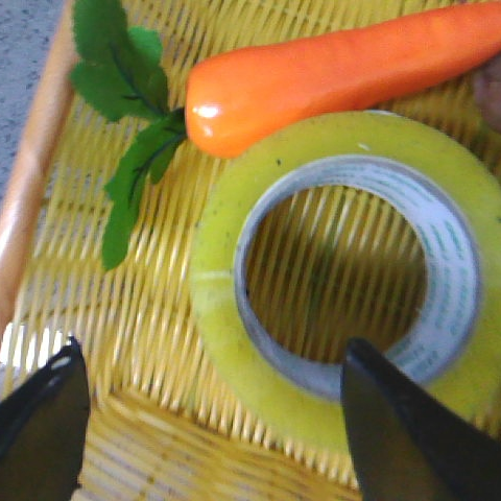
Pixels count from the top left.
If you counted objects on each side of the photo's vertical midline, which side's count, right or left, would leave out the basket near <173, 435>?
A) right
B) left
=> A
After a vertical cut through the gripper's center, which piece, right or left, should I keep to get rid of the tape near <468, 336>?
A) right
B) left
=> B
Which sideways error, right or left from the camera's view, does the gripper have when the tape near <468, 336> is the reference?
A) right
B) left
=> B
